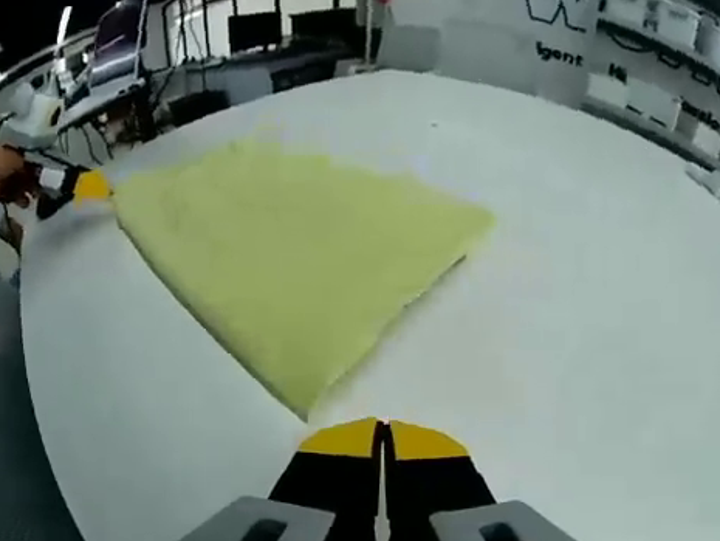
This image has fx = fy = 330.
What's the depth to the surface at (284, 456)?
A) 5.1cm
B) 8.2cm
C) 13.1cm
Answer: C
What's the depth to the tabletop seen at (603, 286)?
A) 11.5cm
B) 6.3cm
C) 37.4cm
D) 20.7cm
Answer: D
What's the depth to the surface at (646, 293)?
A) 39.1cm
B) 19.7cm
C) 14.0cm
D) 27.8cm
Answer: B
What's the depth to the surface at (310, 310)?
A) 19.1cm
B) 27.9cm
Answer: A
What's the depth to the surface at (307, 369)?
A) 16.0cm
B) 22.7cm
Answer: A
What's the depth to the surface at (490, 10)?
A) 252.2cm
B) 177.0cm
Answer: B
